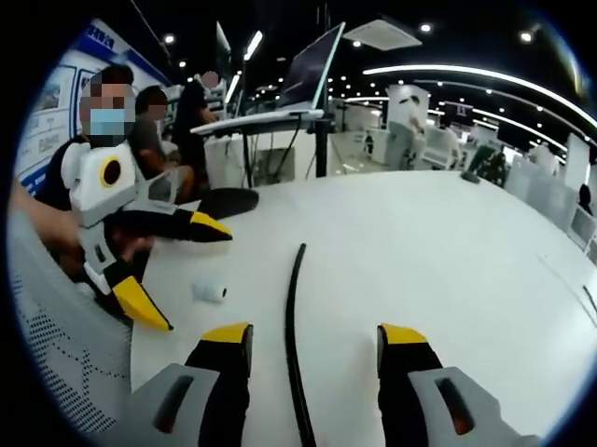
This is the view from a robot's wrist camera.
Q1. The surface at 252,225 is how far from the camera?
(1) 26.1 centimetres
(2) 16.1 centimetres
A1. 1

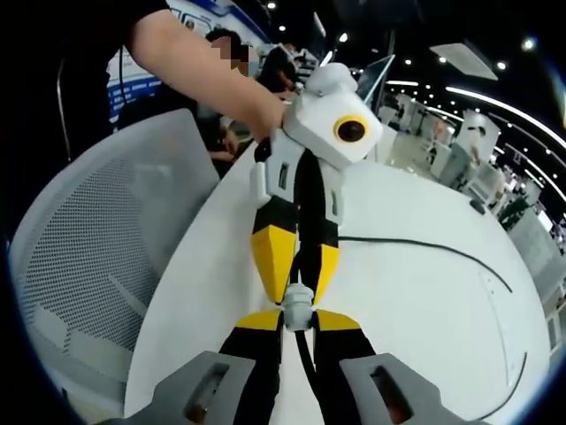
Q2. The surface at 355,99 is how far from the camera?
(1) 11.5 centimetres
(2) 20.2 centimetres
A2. 1

